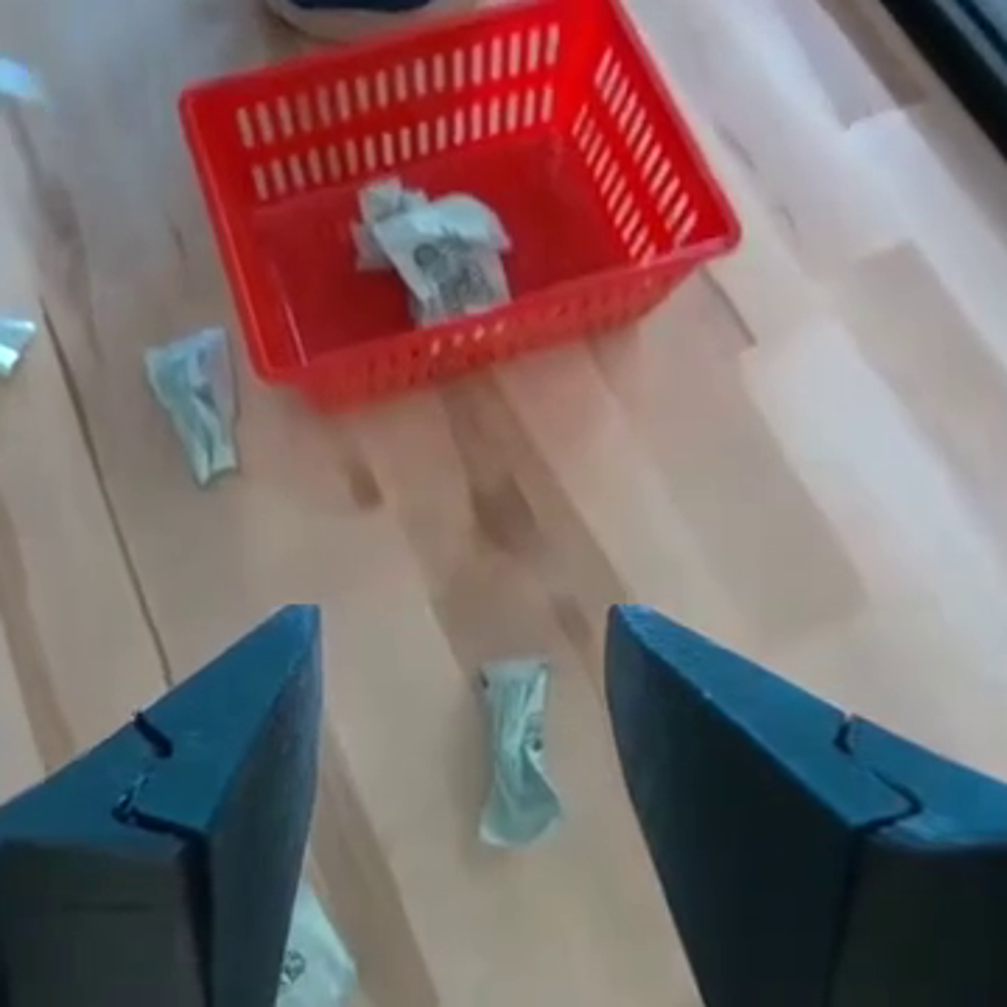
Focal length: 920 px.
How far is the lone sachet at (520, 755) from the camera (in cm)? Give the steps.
True size ≈ 5.4 cm
Edge pixels: (520, 661), (520, 843)
Size in the image = 843 - 661 = 182 px
Distance from the camera = focal length * true size / size in the image = 920 * 5.4 / 182 = 27.3 cm
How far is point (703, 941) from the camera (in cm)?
8.3
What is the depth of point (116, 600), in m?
0.30
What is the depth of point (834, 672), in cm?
28.4
